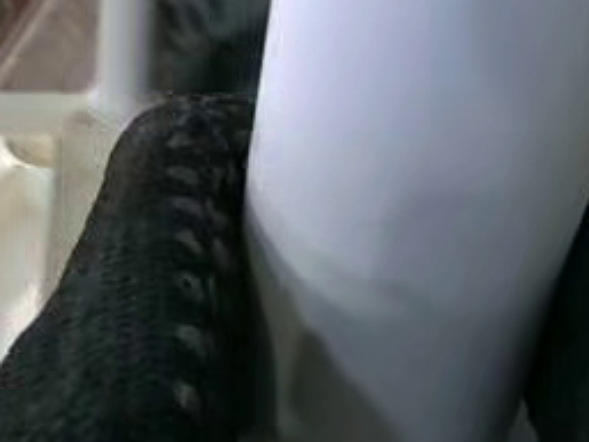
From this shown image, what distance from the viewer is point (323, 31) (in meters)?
0.063

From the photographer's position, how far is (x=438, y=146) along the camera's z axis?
63mm

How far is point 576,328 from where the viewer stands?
0.236 feet

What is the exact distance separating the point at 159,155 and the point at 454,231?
25 millimetres

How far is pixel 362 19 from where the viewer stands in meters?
0.061

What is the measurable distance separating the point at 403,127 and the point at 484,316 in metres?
0.017

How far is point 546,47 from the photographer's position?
0.059m

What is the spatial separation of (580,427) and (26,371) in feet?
0.125

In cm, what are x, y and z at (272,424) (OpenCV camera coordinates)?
(-0.2, 1.7, 8.2)

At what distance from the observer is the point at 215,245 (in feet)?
0.230

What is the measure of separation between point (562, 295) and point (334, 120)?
0.081ft

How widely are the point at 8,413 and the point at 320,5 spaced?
0.108 feet

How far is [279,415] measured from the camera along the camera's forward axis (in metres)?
0.081

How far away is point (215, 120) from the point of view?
8.2cm

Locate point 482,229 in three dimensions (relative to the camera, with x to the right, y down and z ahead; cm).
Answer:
(1.3, 0.0, 6.7)

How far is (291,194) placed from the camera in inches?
2.75

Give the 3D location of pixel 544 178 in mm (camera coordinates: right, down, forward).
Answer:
(17, -3, 66)

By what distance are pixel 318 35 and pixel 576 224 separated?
25 millimetres
